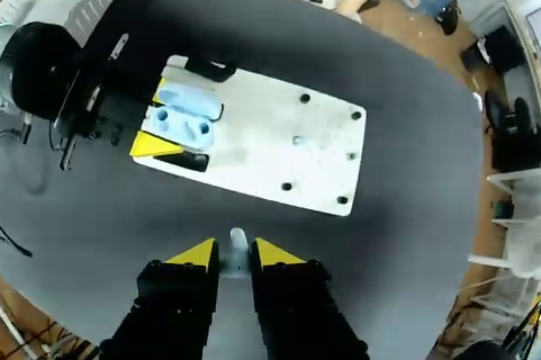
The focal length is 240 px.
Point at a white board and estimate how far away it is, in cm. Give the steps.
Location: (254, 155)
Opposite edges: (241, 192), (272, 79)
Span in the image = √((272 - 241)² + (192 - 79)²) = 117 px
Real span ≈ 15.6 cm
Distance from the camera = focal length × real span / span in the image = 240 × 15.6 / 117 = 32.0 cm
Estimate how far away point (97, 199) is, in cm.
28.0
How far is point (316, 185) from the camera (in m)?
0.30
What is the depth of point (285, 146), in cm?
30.0
